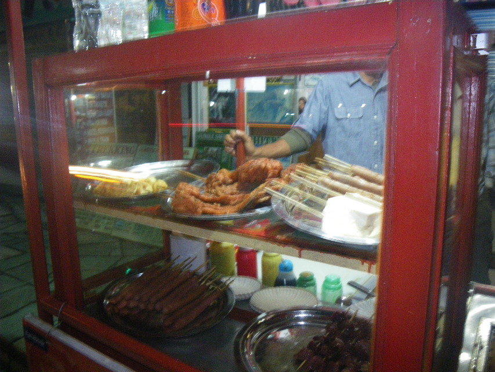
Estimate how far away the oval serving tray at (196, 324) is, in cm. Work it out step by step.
Opposite edges: (104, 294), (227, 315)
Physical span ≈ 36.1 cm
Apparent span = √((227 − 104)² + (315 − 294)²) = 125 px
Focal length ≈ 400 px
Depth = focal length × physical span / apparent span = 400 × 36.1 / 125 = 115.5 cm
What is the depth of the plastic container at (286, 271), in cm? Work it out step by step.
Opposite edges: (285, 259), (285, 286)
Physical span ≈ 7.8 cm
Apparent span = 286 − 259 = 27 px
Depth = focal length × physical span / apparent span = 400 × 7.8 / 27 = 115.6 cm
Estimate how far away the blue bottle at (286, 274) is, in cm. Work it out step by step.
Opposite edges: (285, 259), (285, 286)
Physical span ≈ 7.7 cm
Apparent span = 286 − 259 = 27 px
Depth = focal length × physical span / apparent span = 400 × 7.7 / 27 = 114.1 cm
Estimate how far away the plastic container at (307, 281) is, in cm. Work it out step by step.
Opposite edges: (300, 273), (316, 294)
Physical span ≈ 7.4 cm
Apparent span = √((316 − 300)² + (294 − 273)²) = 26 px
Depth = focal length × physical span / apparent span = 400 × 7.4 / 26 = 113.8 cm
